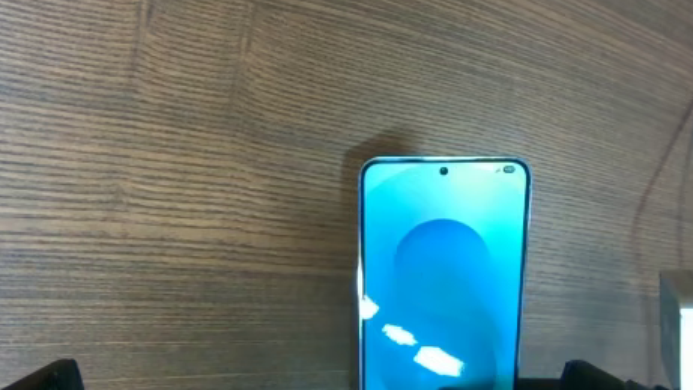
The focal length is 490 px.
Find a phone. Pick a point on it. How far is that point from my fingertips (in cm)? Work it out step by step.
Where the fingertips would meet: pixel (320, 386), depth ≈ 9.5 cm
Phone: pixel (442, 205), depth ≈ 19.5 cm
Forward = object depth − fingertip depth = 19.5 − 9.5 = 10.0 cm
Right of the fingertips ≈ 4.8 cm
Down from the fingertips ≈ -3.7 cm
Distance = √(forward² + right² + down²) = √(10.0² + 4.8² + (-3.7)²) = 11.7 cm
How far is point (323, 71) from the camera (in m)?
0.198
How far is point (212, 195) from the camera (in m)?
0.188
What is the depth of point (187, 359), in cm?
19.5
